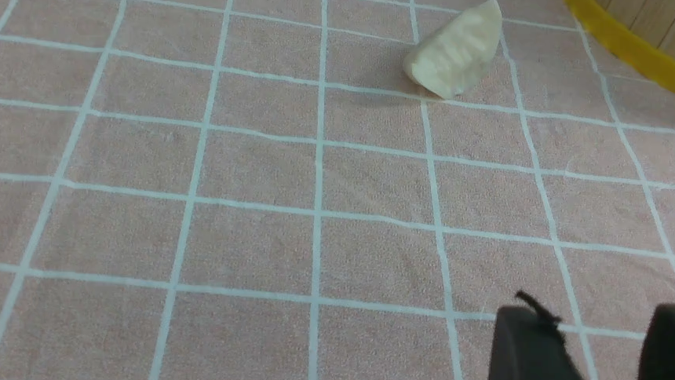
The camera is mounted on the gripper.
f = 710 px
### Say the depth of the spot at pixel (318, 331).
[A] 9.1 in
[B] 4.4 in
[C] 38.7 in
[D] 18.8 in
A

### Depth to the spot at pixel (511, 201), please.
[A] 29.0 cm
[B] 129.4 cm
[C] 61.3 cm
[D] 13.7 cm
A

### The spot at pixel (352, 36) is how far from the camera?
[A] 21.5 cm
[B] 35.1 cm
B

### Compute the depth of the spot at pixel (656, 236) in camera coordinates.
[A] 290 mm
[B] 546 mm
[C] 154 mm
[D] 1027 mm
A

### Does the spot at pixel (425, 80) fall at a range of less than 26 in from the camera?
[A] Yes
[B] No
A

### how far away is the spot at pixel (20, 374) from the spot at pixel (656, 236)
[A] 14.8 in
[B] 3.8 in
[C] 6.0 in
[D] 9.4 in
D

